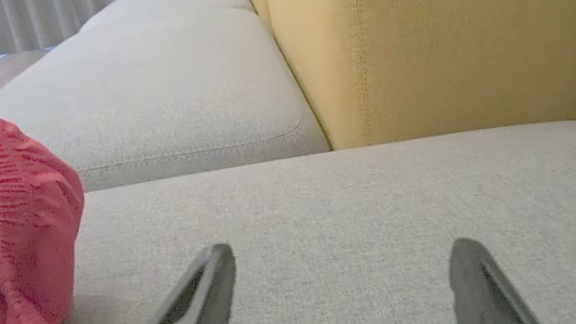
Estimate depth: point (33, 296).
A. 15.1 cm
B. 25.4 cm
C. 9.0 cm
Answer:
B. 25.4 cm
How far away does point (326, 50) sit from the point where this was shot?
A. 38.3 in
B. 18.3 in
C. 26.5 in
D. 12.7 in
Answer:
C. 26.5 in
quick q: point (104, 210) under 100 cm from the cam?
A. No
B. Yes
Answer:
B. Yes
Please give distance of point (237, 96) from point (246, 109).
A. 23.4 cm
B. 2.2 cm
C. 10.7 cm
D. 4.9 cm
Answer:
D. 4.9 cm
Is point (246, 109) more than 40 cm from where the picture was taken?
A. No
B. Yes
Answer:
B. Yes
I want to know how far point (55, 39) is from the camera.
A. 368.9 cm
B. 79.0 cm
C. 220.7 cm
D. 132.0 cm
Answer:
A. 368.9 cm
